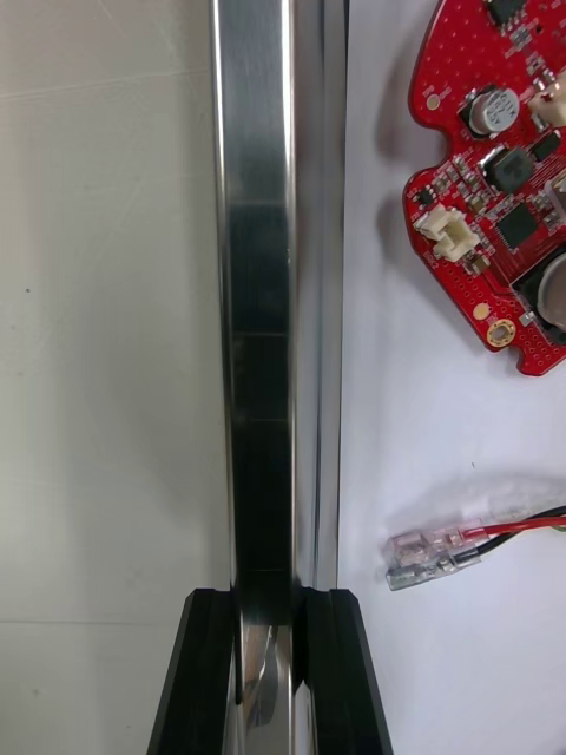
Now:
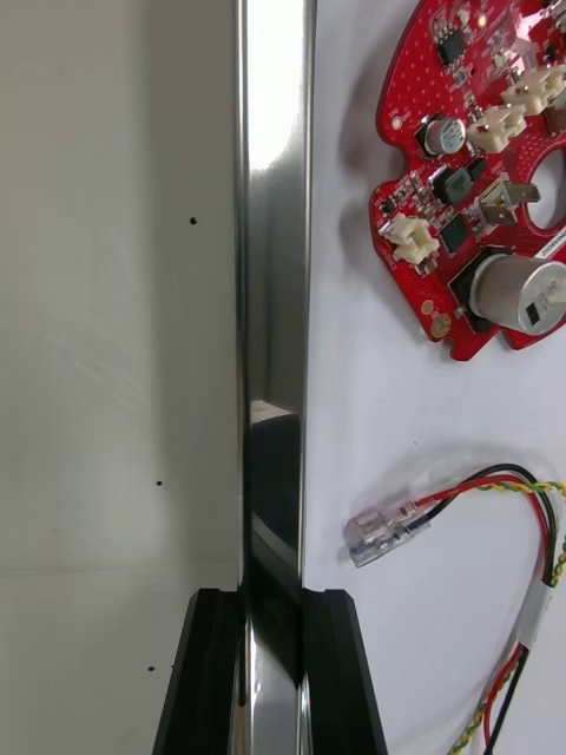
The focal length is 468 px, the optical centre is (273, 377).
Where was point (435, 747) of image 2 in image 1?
out of view
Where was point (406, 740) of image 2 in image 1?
out of view
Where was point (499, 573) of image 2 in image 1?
out of view
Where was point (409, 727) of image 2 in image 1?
out of view
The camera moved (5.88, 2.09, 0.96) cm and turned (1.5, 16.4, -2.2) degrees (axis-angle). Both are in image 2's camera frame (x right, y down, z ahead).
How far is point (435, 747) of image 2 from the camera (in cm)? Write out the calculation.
Match in image 1: out of view, so can't triangulate
Depth by eye ~ 17.5 cm
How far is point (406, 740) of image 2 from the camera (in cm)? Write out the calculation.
Match in image 1: out of view, so can't triangulate
Depth by eye ~ 16.9 cm
